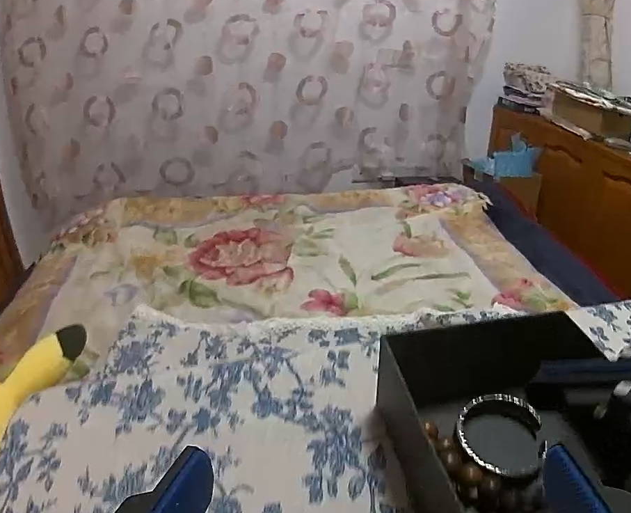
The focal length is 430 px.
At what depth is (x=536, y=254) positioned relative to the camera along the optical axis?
103.2cm

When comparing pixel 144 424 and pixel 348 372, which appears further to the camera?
pixel 348 372

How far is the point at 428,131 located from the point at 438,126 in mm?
61

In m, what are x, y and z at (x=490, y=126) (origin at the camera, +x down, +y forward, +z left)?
(-0.734, 2.106, -0.906)

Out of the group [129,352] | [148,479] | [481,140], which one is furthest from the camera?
[481,140]

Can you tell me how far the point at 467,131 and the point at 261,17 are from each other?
47.08 inches

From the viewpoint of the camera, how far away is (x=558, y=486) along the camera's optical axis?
85 millimetres

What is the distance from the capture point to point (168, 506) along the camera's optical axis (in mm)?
81

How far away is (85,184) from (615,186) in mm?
2264

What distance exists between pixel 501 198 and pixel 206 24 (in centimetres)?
141.4

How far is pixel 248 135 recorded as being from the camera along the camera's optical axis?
1.911m

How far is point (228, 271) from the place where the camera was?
0.967m

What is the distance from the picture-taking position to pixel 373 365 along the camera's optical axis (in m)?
0.289

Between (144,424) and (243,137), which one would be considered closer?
(144,424)

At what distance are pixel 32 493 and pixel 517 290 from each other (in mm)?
920

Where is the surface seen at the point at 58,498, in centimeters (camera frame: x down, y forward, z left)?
(13.1, 19.2, 16.1)

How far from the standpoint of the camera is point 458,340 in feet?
0.778

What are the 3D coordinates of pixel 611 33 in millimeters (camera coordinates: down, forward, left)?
(-1203, 1540, -1375)

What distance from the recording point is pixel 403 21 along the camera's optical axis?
177.4cm

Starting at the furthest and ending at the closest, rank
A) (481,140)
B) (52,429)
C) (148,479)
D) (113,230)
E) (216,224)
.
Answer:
(481,140)
(216,224)
(113,230)
(52,429)
(148,479)

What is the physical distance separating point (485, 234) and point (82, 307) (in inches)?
39.92

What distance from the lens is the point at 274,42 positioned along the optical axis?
5.720 ft

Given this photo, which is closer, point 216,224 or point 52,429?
point 52,429
